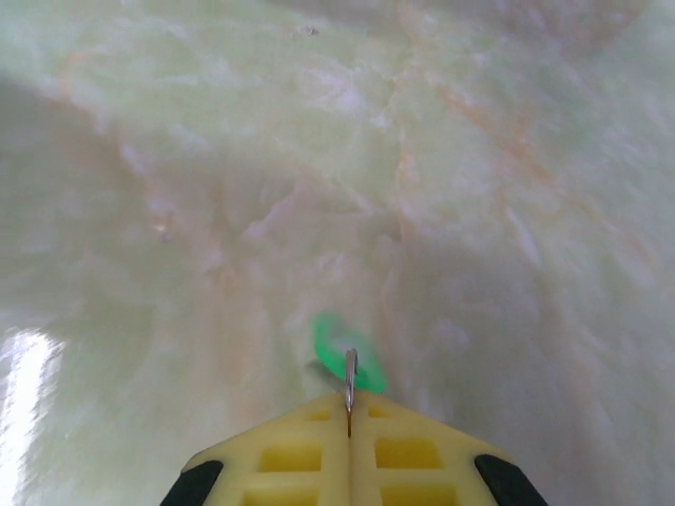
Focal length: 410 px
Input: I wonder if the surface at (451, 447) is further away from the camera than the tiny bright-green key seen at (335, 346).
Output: no
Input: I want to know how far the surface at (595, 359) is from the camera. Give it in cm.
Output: 17.2 cm from the camera.
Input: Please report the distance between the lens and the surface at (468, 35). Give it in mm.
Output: The surface at (468, 35) sits about 232 mm away.
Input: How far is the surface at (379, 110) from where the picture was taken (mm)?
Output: The camera is 196 mm from the surface at (379, 110).
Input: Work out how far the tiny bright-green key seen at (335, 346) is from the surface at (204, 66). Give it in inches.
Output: Estimated: 5.3 in.
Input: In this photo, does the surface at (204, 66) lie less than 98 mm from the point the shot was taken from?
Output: no
